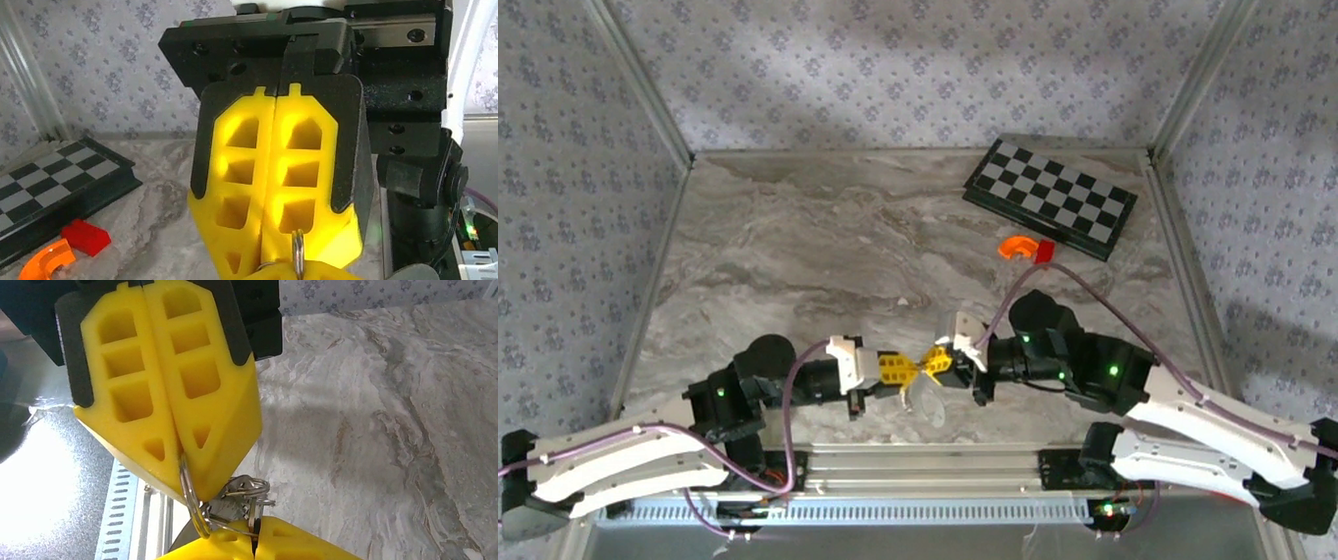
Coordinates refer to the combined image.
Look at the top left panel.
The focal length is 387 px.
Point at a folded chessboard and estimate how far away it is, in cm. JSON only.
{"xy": [42, 190], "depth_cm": 58.1}
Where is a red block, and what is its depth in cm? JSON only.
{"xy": [88, 238], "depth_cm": 51.1}
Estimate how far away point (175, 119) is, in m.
0.838
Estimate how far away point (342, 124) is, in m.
0.108
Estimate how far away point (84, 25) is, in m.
0.756
